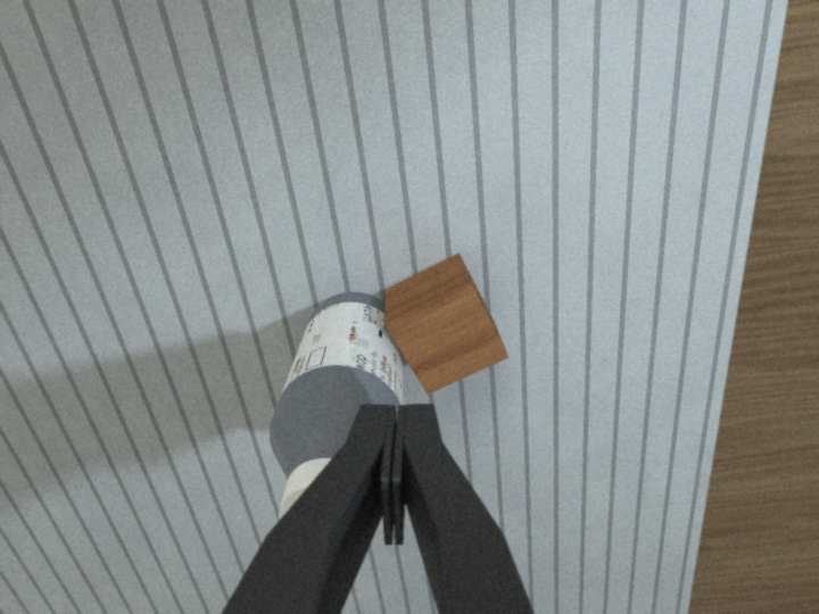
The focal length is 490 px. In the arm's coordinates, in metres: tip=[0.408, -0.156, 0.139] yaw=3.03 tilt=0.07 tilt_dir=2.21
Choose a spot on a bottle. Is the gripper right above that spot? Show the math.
Bottle: pixel (332, 386)
Spot straight below the gripper: (398, 319)
Error right in the image: about -0.027 m
Error up in the image: about -0.005 m
Image right, in the arm's axes = (cos(yaw), sin(yaw)) = (cos(3.03), sin(3.03)) = (-0.994, 0.111)
Image up, in the arm's axes = (-sin(yaw), cos(yaw)) = (-0.111, -0.994)
Move = error right * image right + error up * image up = -0.027 * (-0.994, 0.111) + (-0.005) * (-0.111, -0.994) = (0.027, 0.002) m
New position = tip + move = (0.408, -0.156) + (0.027, 0.002) = (0.435, -0.154) m
Length of the move = sqrt(0.027^2 + 0.002^2) = 0.027 m
Lined up (within 0.02 m)? 0.027 >= 0.02, so no
